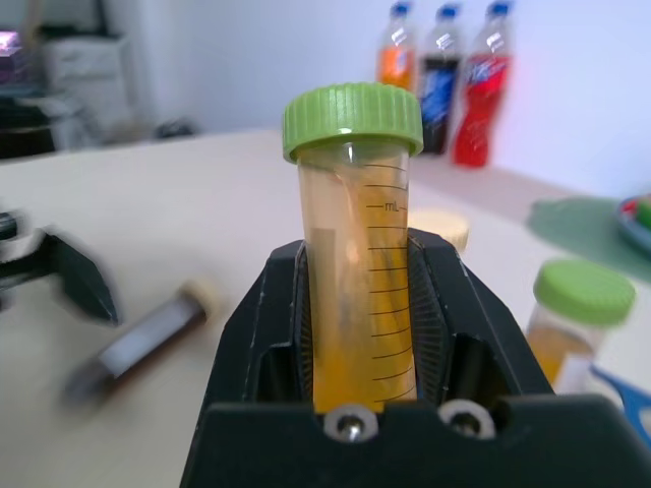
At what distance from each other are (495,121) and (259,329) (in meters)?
0.710

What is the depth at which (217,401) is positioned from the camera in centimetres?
6.3

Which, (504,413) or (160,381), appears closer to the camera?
(504,413)

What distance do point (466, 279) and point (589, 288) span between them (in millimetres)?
109

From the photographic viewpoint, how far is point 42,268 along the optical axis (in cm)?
20.3

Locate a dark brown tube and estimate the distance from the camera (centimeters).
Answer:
[143,340], 24.7 centimeters

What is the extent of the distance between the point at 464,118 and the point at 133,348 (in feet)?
2.046

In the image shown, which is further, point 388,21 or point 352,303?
point 388,21

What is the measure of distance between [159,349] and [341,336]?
20.3 centimetres

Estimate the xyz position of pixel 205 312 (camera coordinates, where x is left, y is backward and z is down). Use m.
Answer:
(0.084, -0.286, 0.050)

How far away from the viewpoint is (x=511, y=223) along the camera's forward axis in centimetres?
48.7

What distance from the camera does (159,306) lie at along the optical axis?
1.005 feet

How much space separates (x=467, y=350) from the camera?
0.219ft

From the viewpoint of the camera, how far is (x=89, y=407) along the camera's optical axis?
0.228 metres

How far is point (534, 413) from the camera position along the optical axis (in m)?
0.054

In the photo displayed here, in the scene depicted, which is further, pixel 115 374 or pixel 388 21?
pixel 388 21

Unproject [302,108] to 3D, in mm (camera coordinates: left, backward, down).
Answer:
(5, -87, -29)

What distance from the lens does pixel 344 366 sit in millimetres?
93
